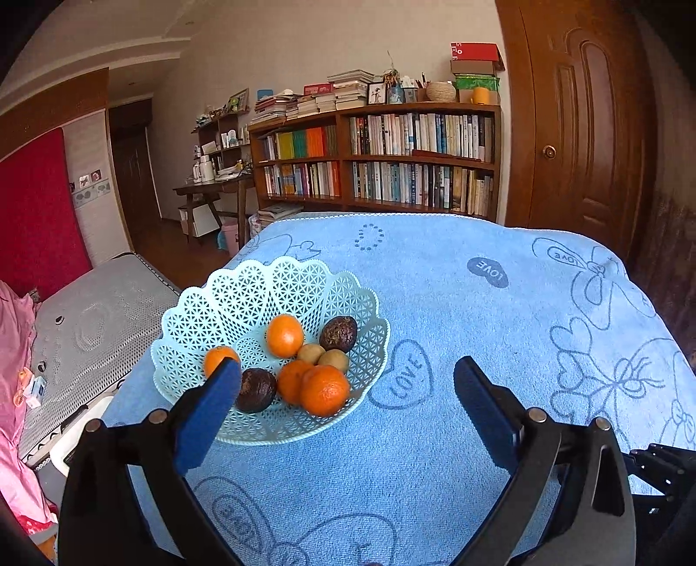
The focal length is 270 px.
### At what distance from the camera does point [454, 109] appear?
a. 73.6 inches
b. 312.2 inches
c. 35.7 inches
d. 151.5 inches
c

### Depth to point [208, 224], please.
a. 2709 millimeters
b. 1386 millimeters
a

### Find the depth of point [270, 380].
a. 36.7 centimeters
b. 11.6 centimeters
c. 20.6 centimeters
c

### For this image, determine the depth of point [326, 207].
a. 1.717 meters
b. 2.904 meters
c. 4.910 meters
a

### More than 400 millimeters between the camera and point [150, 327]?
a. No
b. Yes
b

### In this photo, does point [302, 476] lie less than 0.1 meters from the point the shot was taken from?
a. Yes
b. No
b

